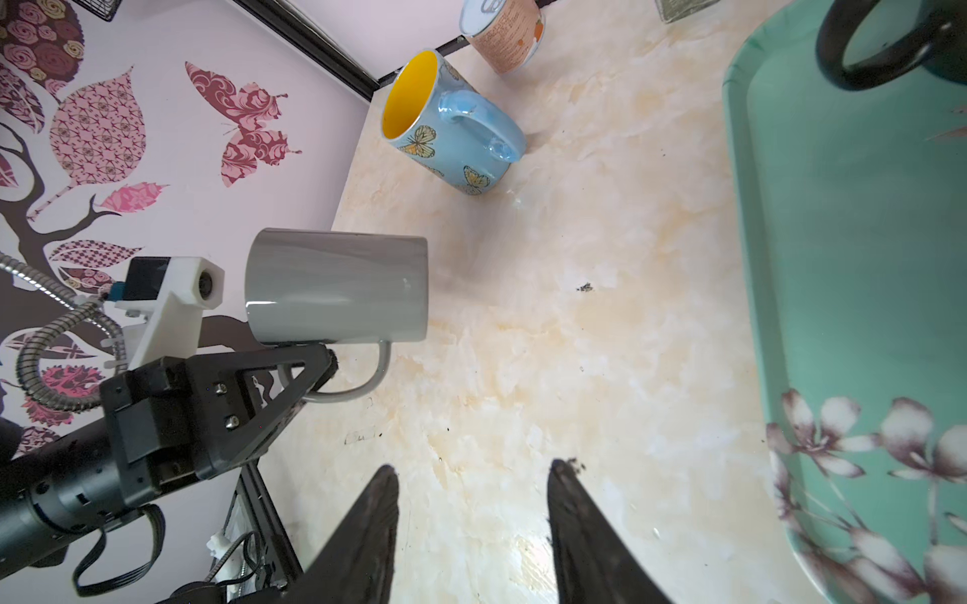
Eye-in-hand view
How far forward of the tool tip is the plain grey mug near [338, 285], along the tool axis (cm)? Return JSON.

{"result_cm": 12.8}

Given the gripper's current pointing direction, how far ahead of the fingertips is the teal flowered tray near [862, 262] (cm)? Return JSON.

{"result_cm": 9.2}

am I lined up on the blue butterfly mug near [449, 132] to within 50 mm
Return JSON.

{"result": false}

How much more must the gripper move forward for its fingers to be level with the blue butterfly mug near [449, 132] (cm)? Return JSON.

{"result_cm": 26.4}

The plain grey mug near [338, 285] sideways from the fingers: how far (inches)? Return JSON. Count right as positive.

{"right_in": -3.1}

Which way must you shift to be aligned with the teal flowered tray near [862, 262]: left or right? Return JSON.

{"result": "right"}

